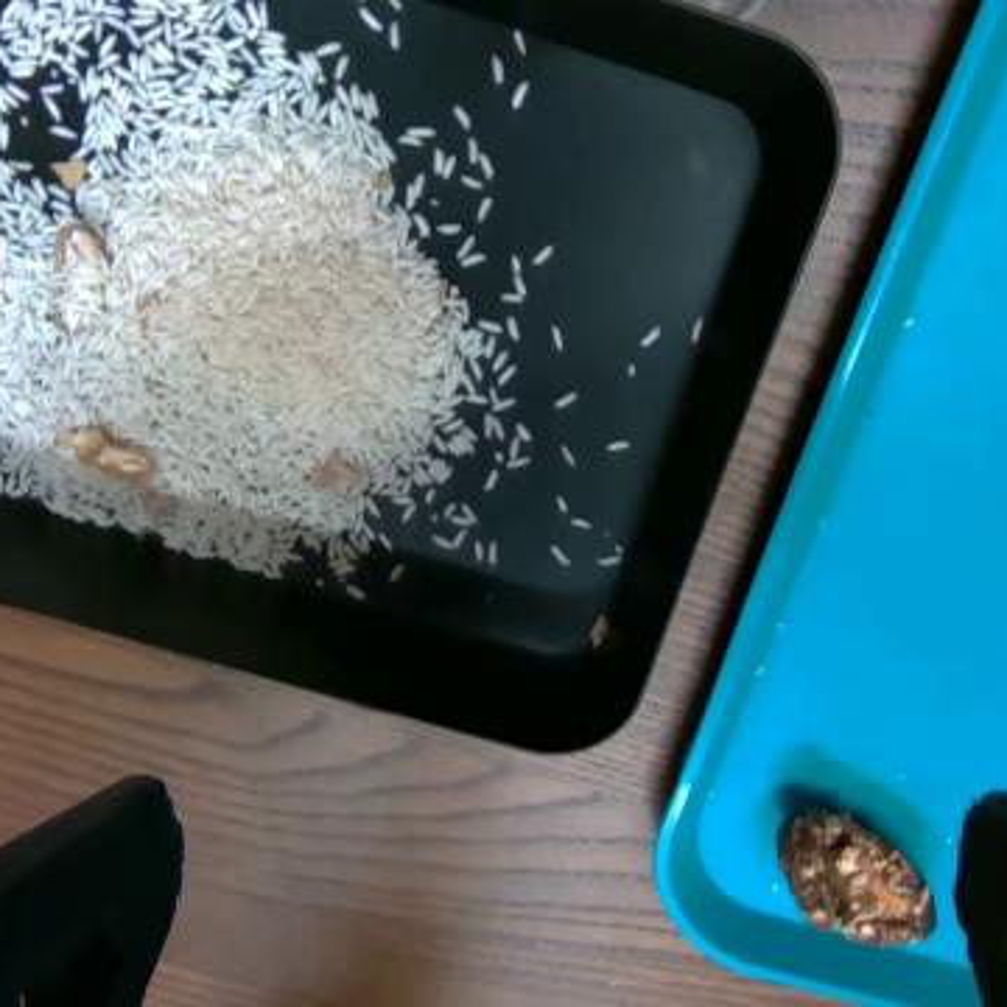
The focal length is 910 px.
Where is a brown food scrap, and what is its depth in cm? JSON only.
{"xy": [860, 885], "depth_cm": 27.5}
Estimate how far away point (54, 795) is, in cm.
30.7
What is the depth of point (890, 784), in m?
0.29
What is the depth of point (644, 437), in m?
0.26
